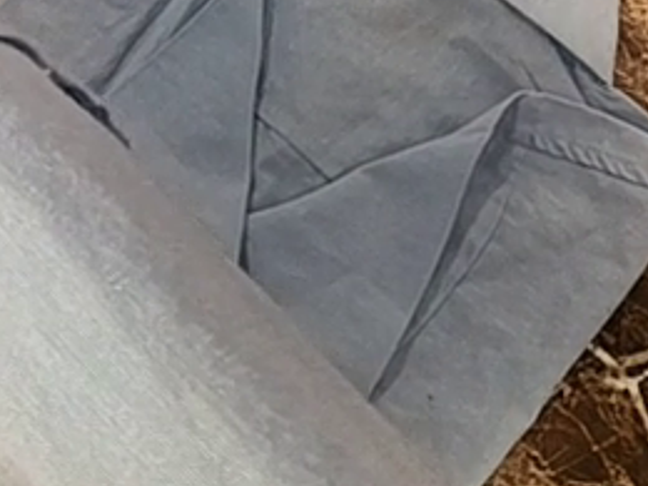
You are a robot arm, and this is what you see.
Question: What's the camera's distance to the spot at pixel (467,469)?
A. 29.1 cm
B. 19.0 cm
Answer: A.

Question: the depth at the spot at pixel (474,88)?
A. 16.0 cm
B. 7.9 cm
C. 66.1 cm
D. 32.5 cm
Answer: D.

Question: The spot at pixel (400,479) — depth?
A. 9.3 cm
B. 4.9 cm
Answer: A.

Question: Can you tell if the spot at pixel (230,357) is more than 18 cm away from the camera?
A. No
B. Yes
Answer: A.

